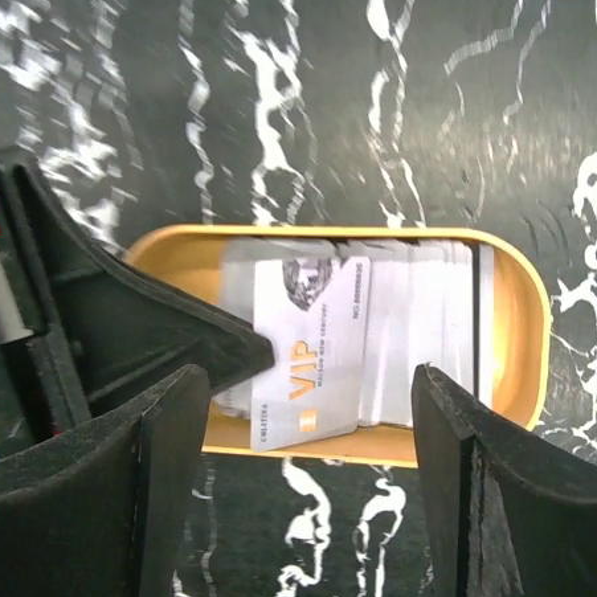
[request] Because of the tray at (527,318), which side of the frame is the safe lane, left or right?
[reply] left
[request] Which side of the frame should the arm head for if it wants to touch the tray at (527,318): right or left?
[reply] right
